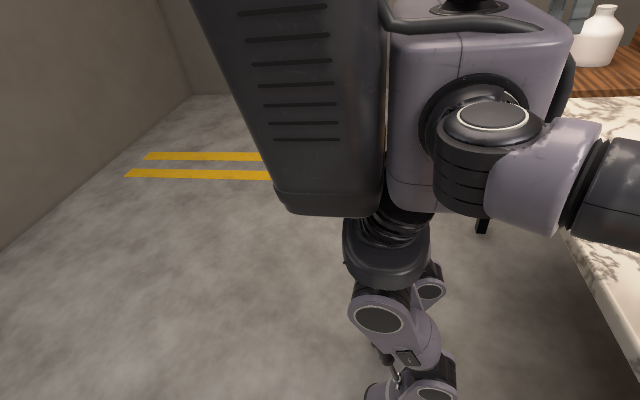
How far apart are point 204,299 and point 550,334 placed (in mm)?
1572

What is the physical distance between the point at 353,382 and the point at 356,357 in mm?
98

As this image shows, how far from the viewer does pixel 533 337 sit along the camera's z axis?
130.7 centimetres

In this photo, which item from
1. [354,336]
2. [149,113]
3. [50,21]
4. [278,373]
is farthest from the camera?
[149,113]

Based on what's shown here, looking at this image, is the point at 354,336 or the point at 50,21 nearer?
the point at 354,336

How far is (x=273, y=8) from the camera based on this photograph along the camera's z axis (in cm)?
32.8

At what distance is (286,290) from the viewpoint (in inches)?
63.46

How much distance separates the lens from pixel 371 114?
41.5 cm

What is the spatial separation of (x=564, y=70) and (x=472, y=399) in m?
1.230

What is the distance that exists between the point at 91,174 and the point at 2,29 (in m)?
1.098

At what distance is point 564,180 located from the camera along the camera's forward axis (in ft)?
0.759

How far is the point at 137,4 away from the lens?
10.190 feet

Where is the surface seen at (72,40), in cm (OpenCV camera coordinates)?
(-194.0, -125.0, 249.0)

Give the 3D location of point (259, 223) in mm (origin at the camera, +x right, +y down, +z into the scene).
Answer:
(-385, 150, 2023)

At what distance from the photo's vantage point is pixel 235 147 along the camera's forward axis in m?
2.834

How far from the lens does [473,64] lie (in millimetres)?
331

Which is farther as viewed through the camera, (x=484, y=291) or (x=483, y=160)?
(x=484, y=291)

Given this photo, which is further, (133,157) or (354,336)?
(133,157)

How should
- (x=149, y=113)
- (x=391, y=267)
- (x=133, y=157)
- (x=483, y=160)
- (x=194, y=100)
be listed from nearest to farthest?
(x=483, y=160)
(x=391, y=267)
(x=133, y=157)
(x=149, y=113)
(x=194, y=100)

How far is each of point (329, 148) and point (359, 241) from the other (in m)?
0.275

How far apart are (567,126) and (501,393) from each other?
1.290 metres

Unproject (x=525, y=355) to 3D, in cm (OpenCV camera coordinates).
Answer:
(81.3, 61.5, 125.7)

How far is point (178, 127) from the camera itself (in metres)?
3.300
